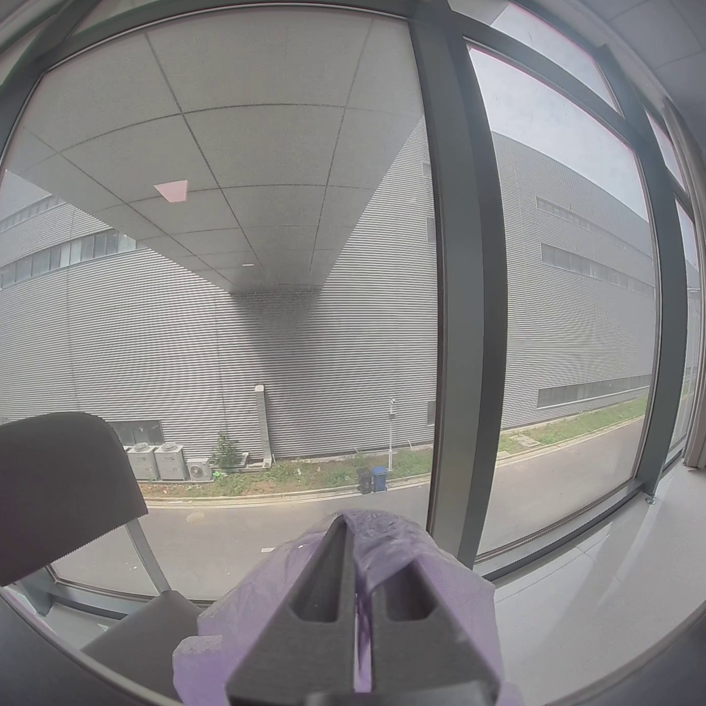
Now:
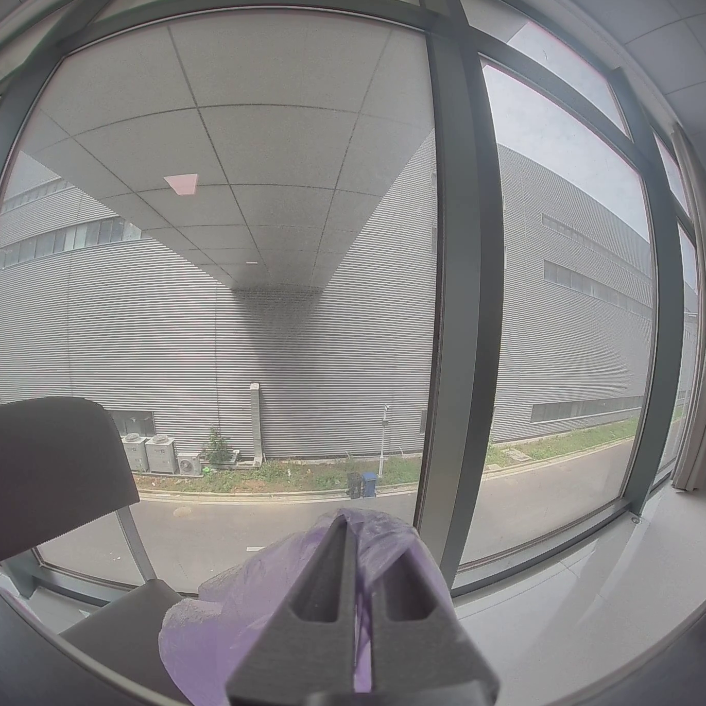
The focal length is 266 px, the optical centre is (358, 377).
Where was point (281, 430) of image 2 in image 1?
[289, 430]
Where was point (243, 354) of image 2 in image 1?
[246, 357]
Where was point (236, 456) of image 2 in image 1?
[245, 459]
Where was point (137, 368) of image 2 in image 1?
[141, 378]
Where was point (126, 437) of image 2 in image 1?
[135, 448]
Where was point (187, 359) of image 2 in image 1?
[190, 365]
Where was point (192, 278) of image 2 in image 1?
[190, 285]
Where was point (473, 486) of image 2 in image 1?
[487, 476]
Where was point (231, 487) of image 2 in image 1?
[243, 490]
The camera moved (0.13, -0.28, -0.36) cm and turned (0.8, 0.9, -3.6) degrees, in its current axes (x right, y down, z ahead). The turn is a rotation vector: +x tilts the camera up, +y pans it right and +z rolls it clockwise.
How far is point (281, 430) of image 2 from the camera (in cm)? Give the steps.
Match in image 1: (289, 430)
Lens distortion: small
Without the rotation = (289, 430) rotated by (-0.8, -0.9, 3.6) degrees = (281, 430)
Parallax in x = 281 - 281 = 0 px, too small to triangulate
Depth ≈ 63.1 cm
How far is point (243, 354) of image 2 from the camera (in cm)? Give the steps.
Match in image 1: (246, 357)
Lens distortion: small
Without the rotation = (246, 357) rotated by (-0.8, -0.9, 3.6) degrees = (243, 353)
Parallax in y = 353 - 354 = -1 px, too small to triangulate
Depth ≈ 58.2 cm
